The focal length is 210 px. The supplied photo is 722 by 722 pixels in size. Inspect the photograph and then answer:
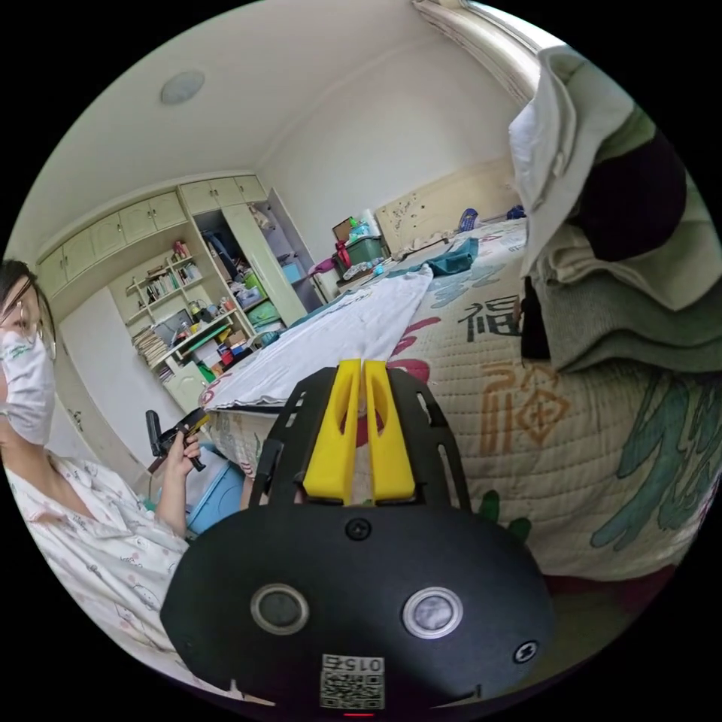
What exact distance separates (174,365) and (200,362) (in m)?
0.479

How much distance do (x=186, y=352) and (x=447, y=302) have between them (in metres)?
3.062

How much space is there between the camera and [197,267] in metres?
2.568

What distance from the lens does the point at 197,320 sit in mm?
2549

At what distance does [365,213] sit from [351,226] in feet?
0.864

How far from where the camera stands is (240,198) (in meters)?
2.583

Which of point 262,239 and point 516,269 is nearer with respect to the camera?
point 516,269

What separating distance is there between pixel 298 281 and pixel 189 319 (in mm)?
1970

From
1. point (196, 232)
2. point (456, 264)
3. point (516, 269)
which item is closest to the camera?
point (516, 269)

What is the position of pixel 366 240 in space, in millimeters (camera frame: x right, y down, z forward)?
(77, -1628, 2490)

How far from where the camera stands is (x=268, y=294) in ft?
9.976

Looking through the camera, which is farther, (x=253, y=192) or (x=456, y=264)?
(x=253, y=192)

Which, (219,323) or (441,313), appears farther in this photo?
(219,323)

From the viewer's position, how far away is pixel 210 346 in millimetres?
2656

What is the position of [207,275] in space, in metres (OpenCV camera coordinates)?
(-2.304, -1.370, 2.577)

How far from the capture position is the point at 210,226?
2.499 meters

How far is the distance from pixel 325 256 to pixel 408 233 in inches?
57.05

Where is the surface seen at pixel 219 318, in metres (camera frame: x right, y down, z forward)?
(-1.938, -0.662, 2.540)

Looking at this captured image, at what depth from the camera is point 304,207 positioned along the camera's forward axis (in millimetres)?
2868

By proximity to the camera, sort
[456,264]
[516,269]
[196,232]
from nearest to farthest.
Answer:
[516,269]
[456,264]
[196,232]

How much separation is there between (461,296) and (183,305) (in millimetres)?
3677

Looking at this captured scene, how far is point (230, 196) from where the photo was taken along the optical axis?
245.2cm

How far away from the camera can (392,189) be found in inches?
88.10
